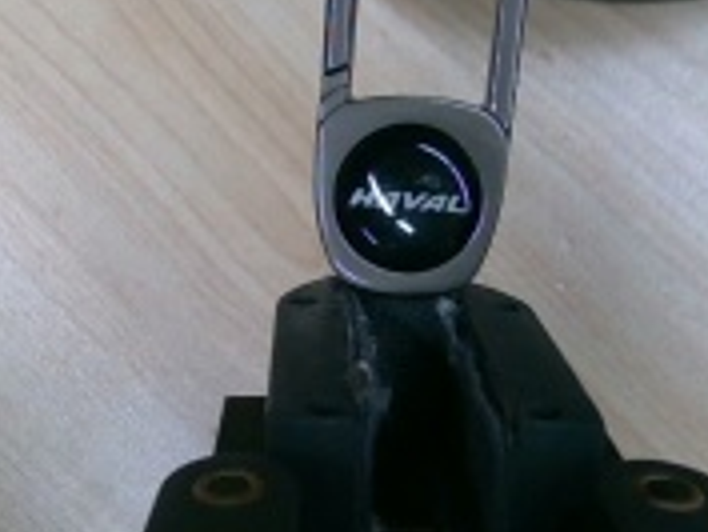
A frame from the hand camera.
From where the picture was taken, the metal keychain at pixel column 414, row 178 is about 0.079 m away.
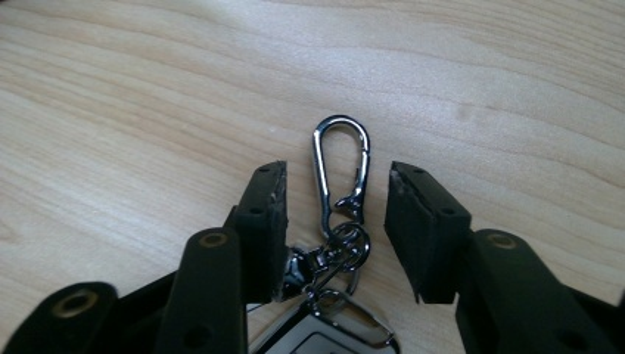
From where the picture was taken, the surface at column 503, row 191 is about 0.120 m away.
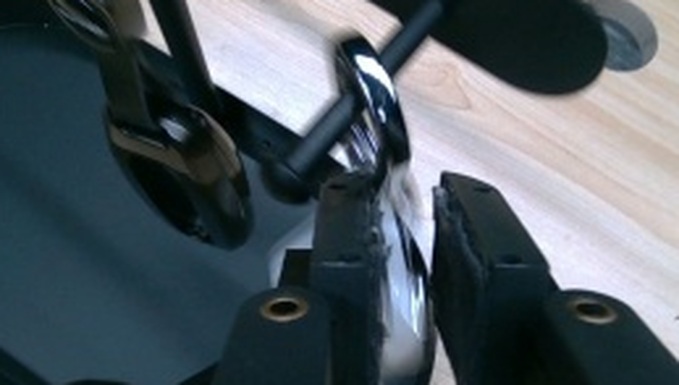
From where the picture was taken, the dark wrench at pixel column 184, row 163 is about 0.152 m away.
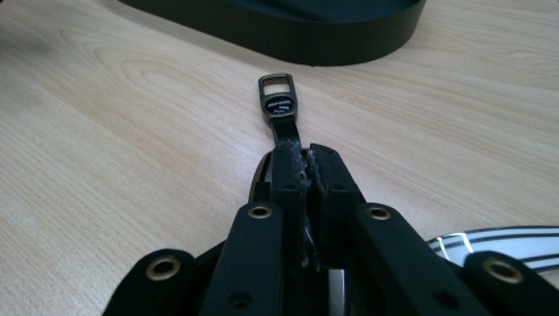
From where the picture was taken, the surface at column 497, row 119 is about 0.159 m away.
